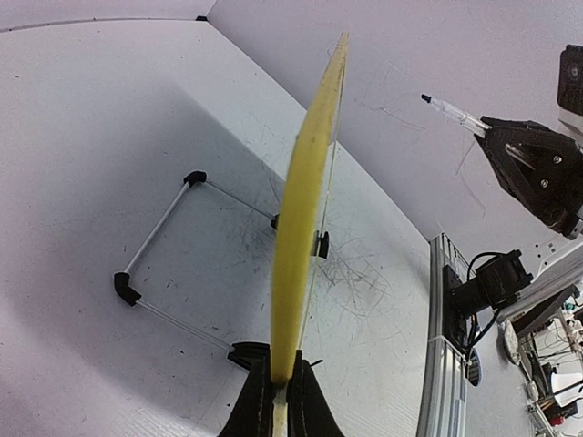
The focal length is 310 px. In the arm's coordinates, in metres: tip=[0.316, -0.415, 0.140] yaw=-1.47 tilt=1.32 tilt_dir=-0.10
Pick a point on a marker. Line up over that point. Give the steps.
Marker: at (476, 127)
Spot straight below the gripper: (163, 407)
Error right in the picture ≈ 0.091 m
Error up in the picture ≈ 0.136 m
Picture right, in the arm's axes = (cos(yaw), sin(yaw)) = (cos(-1.47), sin(-1.47)) = (0.101, -0.995)
Picture up, in the arm's axes = (-sin(yaw), cos(yaw)) = (0.995, 0.101)
Move = error right * picture right + error up * picture up = 0.091 * (0.101, -0.995) + 0.136 * (0.995, 0.101) = (0.145, -0.077) m
Target = tip + move = (0.316, -0.415) + (0.145, -0.077) = (0.461, -0.492) m
Length of the move = sqrt(0.145^2 + (-0.077)^2) = 0.164 m
Lined up already (within 0.02 m)? 0.164 >= 0.02, so no
